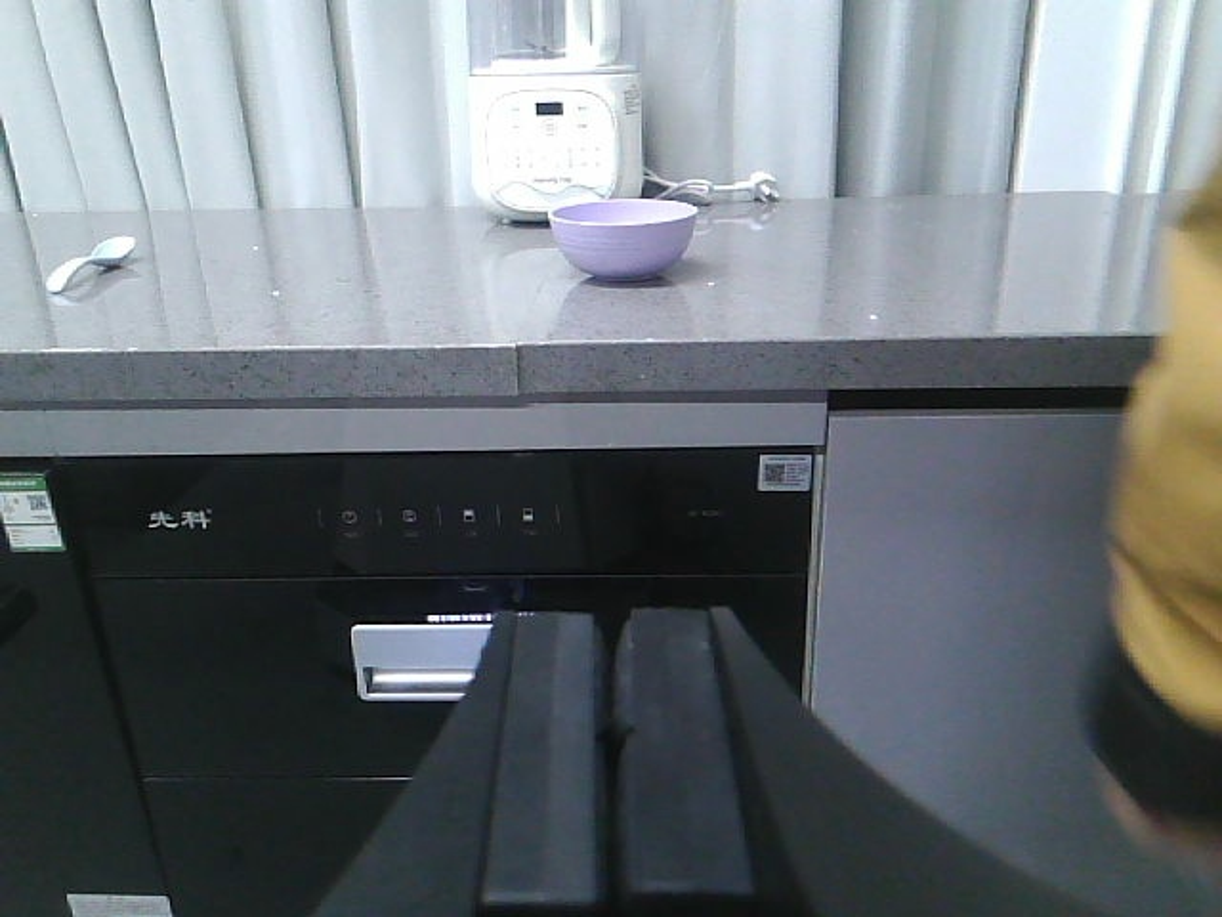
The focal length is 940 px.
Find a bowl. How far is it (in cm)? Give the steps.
Position in the image: (621, 239)
Edge pixels: (556, 239), (690, 239)
Span in the image = 690 - 556 = 134 px
True span: about 11.7 cm
Distance = focal length * true span / span in the image = 940 * 11.7 / 134 = 82.1 cm
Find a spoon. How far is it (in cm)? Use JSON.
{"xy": [111, 249], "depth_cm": 95.7}
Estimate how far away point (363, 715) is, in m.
0.828
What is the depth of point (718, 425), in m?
0.709
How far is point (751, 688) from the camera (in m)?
0.095
